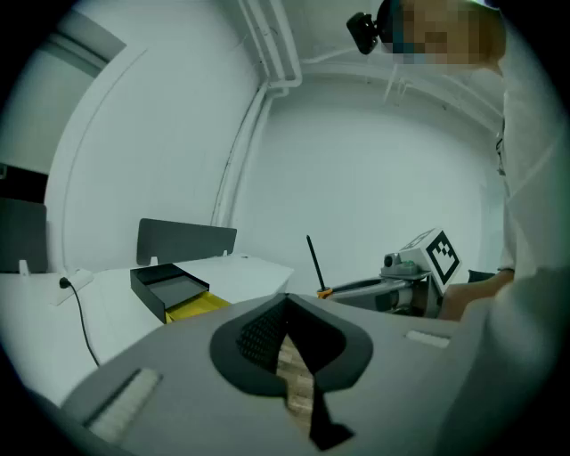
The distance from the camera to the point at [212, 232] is 925 millimeters.
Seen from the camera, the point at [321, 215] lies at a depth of 1210 millimeters.
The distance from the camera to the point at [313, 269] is 1195 millimeters.
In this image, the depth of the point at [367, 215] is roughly 1103 millimeters.
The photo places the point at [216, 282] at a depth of 625 millimeters.
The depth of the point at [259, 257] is 1337 millimeters.
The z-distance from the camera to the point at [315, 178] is 1239 millimeters.
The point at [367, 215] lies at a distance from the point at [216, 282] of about 1256 millimeters.
